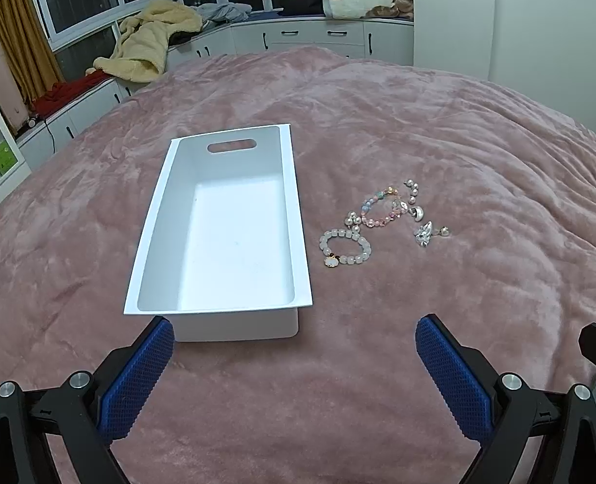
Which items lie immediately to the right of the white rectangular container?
Beaded bracelets and other small pieces of jewellery lie to the right of the container.
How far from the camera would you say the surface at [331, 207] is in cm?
44.7 cm
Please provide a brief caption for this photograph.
Jewellery and an empty white tray on a pink plush cover
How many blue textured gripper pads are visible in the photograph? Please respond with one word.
Two
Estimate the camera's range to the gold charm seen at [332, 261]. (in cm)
39.0 cm
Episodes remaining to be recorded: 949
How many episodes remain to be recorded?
There are 949 episodes remaining to be recorded.
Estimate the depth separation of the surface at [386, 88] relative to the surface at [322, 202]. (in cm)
24.6 cm
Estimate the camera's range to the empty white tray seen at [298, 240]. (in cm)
30.0 cm
